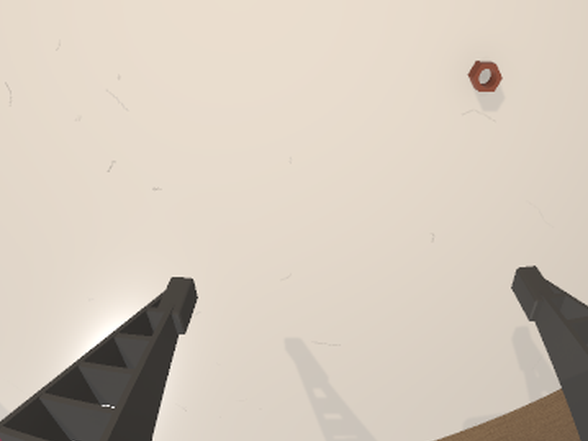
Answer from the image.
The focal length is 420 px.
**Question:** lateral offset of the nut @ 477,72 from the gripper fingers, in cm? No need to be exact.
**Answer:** About 4 centimetres right.

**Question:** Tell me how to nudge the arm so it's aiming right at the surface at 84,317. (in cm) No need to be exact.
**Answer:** 13 centimetres left and 6 centimetres down should do it.

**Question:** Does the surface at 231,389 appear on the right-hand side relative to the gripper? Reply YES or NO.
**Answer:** NO

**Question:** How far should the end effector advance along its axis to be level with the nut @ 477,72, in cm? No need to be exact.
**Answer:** Looks like 4 centimetres.

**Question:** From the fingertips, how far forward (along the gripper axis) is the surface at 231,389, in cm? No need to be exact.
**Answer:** Something like 4 centimetres.

